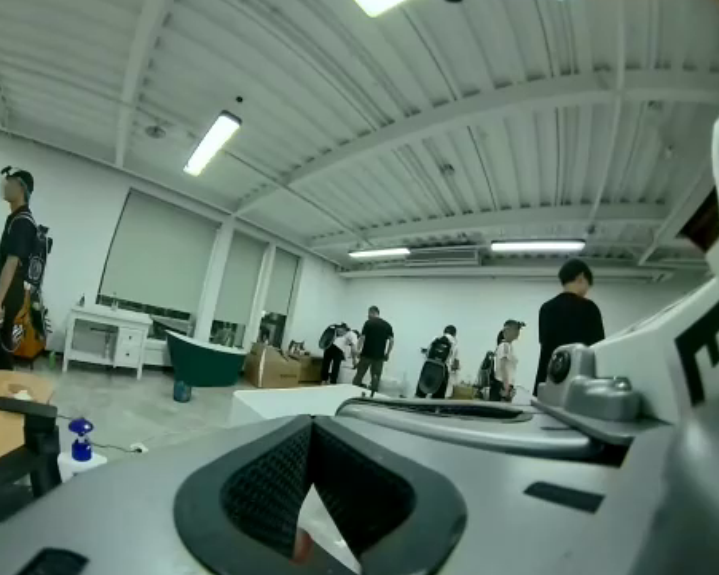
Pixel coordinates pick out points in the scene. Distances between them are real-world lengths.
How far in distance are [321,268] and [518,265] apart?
3.829m

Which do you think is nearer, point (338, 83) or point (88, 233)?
point (338, 83)

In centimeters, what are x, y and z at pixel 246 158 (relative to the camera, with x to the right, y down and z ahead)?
(-126.8, -156.0, 245.3)

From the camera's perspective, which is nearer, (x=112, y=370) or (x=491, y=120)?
(x=491, y=120)

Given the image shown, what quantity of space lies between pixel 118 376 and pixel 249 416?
7.602 ft

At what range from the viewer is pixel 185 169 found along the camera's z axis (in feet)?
6.727

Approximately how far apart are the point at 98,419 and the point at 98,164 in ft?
11.081

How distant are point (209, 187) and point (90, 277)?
7.246 feet

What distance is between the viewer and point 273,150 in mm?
2321

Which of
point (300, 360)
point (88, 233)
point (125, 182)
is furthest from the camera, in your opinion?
point (300, 360)

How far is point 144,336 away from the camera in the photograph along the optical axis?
2.200 meters

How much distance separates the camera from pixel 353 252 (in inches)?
171.92

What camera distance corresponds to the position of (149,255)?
8.896 feet

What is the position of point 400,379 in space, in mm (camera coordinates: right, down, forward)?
(848, 1787, 4568)

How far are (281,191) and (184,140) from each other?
1.338m

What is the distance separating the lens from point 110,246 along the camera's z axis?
7.343ft

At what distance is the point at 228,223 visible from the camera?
3671mm

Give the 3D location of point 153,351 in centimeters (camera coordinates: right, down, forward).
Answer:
(-287.2, 89.7, 255.0)

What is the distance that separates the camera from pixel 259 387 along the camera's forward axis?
331.2cm

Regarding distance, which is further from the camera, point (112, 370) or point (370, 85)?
point (112, 370)

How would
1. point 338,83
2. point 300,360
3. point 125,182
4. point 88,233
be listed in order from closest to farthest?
point 338,83 < point 88,233 < point 125,182 < point 300,360

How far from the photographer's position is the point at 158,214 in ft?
9.182

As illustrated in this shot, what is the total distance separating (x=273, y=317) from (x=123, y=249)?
295.4cm
